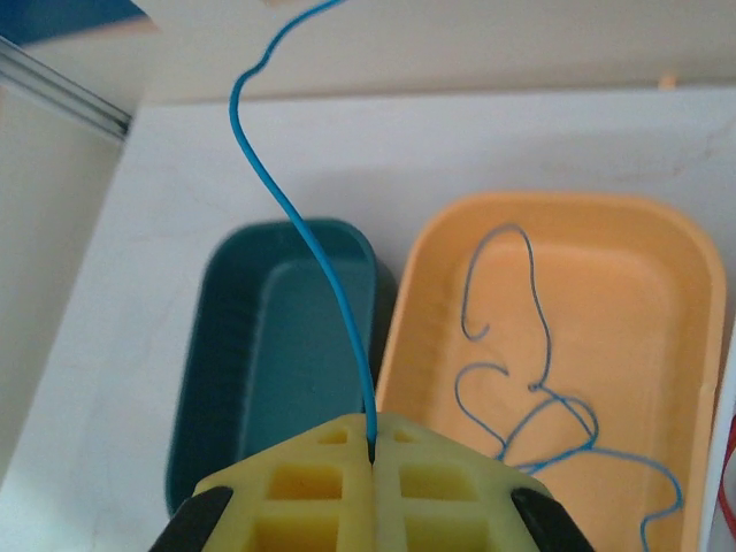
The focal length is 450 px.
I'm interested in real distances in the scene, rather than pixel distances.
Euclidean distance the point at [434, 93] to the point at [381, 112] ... 5.0 cm.
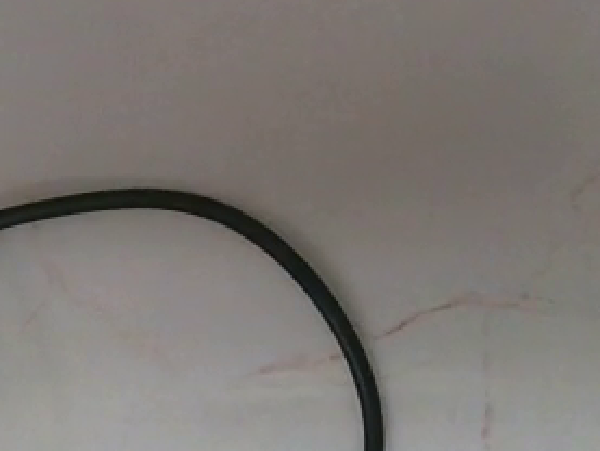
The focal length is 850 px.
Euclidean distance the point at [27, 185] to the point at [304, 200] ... 4.6 cm.
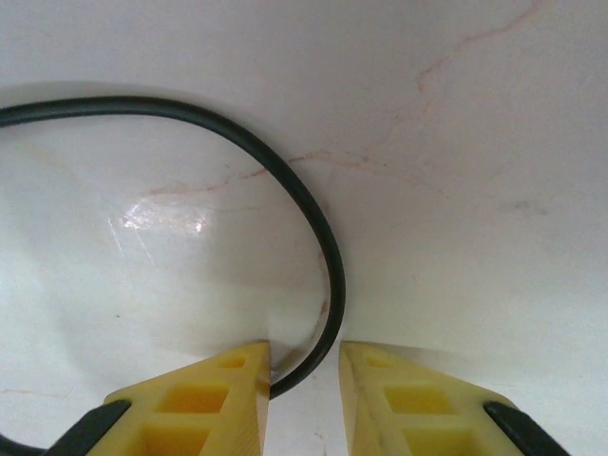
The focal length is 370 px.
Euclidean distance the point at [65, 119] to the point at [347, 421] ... 8.7 cm.
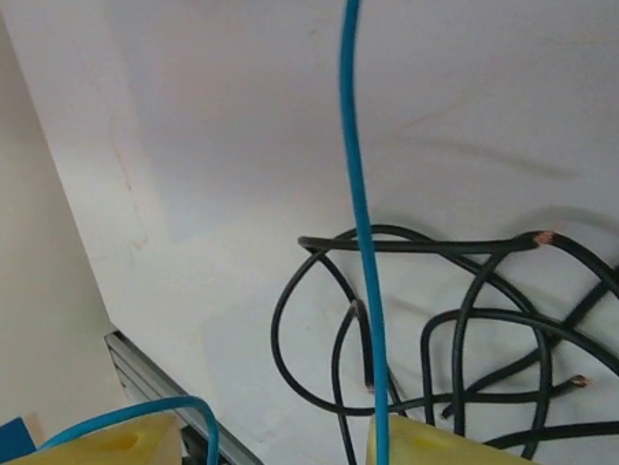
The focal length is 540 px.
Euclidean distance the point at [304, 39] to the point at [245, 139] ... 6.3 cm.
